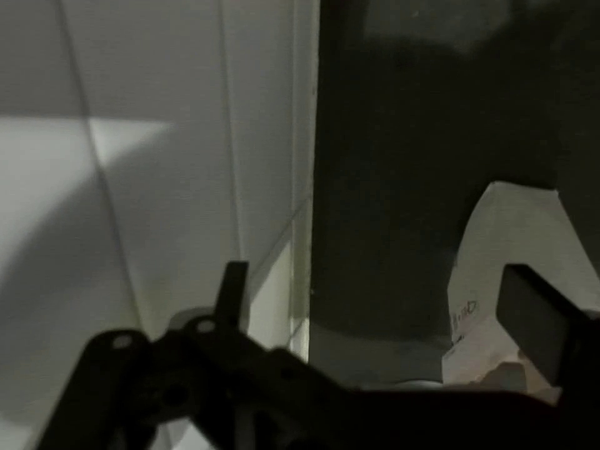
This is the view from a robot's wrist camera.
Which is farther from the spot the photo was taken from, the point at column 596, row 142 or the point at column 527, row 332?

point at column 596, row 142

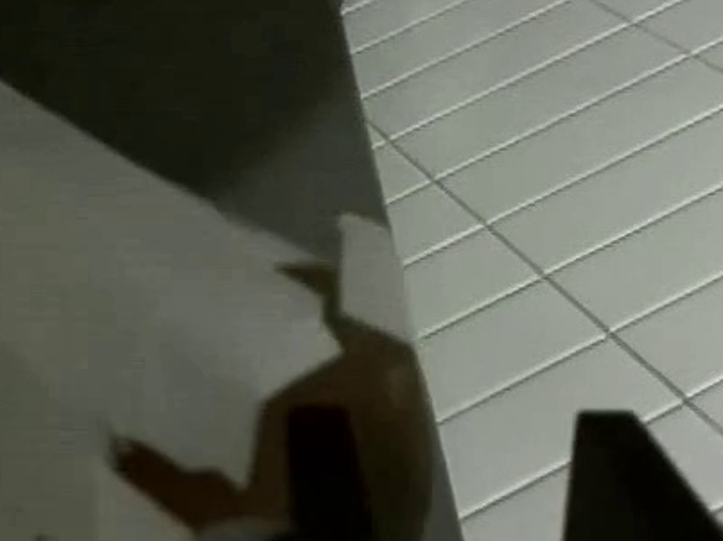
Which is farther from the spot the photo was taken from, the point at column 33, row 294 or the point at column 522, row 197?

point at column 522, row 197

